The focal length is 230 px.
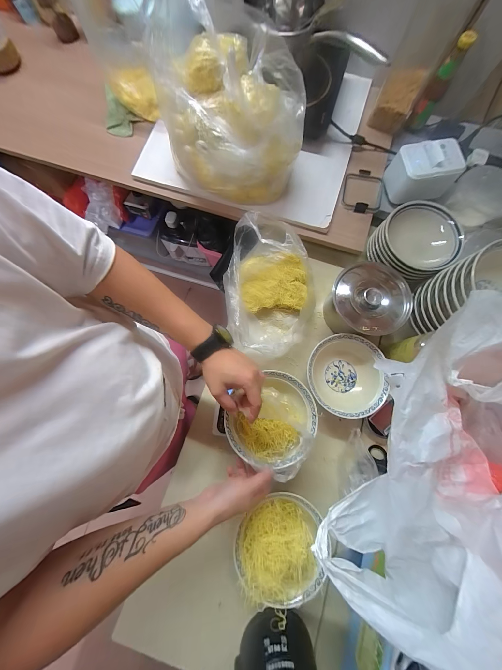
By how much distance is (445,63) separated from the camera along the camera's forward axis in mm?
548

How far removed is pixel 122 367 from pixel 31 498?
0.497 feet

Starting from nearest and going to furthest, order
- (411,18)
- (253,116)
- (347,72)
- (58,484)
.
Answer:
(58,484), (253,116), (411,18), (347,72)

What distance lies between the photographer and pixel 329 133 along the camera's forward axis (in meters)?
0.646

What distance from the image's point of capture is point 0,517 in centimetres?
17.1

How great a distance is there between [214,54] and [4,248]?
530 millimetres

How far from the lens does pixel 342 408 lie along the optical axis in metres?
0.546

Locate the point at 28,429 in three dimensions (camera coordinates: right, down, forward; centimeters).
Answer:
(-20.2, 8.5, 20.9)

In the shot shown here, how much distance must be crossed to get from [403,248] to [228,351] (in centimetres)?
51.7

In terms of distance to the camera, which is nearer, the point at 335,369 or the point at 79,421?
the point at 79,421

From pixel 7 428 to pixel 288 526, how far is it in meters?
0.486

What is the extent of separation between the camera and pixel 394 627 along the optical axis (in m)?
0.269

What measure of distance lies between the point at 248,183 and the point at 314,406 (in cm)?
52.7

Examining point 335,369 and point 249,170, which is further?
point 335,369

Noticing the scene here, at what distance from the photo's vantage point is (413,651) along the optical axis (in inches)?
10.20

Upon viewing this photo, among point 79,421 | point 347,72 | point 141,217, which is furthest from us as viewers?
point 141,217

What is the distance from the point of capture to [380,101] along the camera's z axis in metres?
0.619

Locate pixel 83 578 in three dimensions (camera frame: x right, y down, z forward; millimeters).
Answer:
(-194, 282, 266)

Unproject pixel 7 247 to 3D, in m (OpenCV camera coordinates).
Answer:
(-0.227, -0.082, 0.215)

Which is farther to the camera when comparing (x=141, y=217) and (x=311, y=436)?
(x=141, y=217)

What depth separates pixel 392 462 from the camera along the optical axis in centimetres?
31.9

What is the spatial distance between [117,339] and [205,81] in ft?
1.845

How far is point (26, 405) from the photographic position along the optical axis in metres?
0.211
